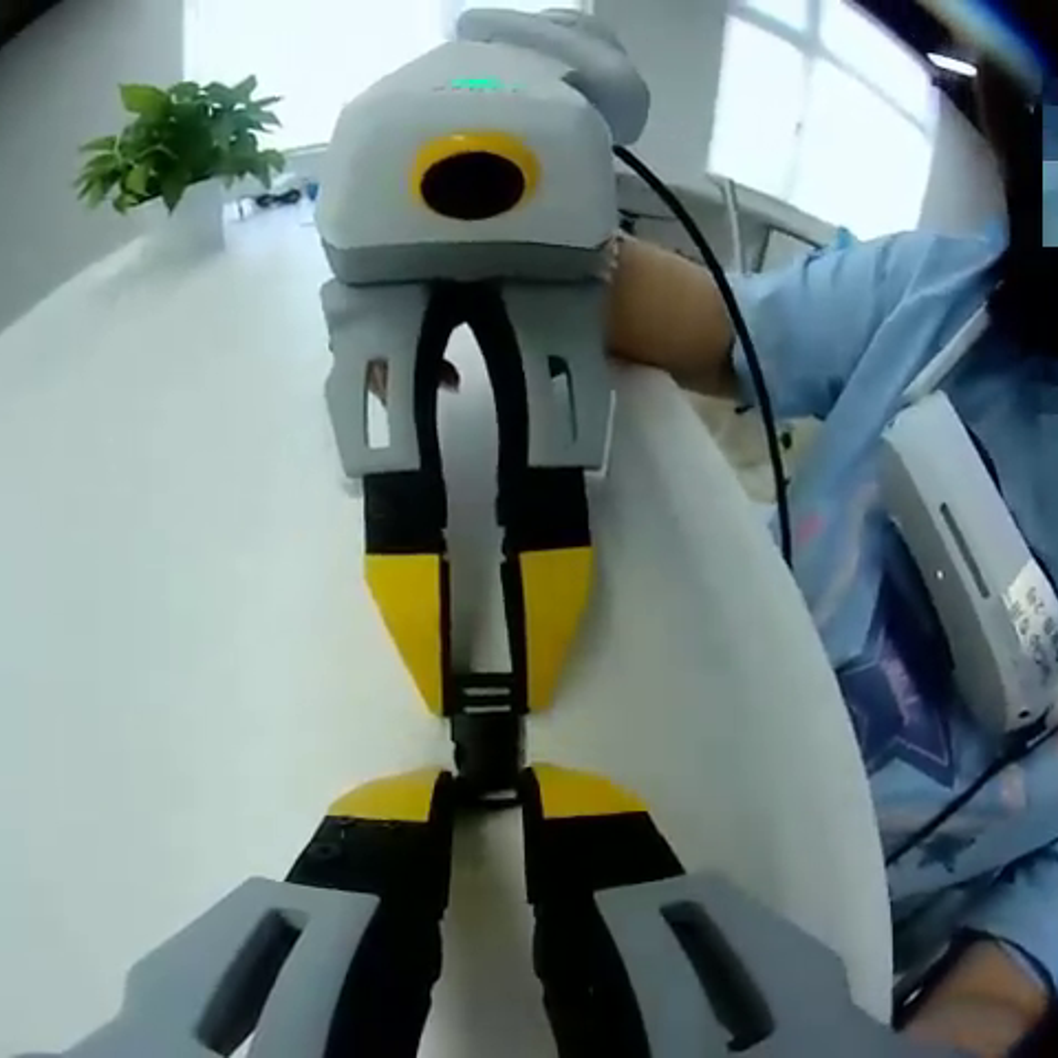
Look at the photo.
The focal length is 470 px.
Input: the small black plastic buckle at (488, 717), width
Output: 0.021 meters
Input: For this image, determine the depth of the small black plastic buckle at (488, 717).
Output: 0.132 meters
